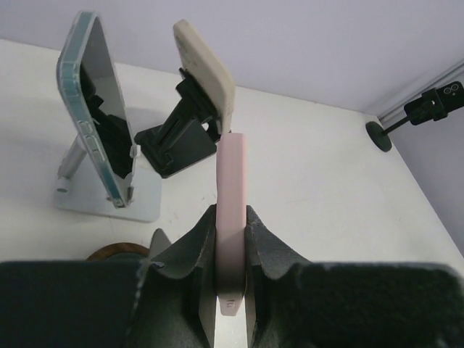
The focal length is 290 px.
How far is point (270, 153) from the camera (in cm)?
53.0
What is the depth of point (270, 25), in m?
0.463
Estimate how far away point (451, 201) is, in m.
0.915
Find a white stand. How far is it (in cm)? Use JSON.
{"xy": [81, 191], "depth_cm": 29.4}
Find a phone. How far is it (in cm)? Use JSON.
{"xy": [89, 90], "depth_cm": 16.9}
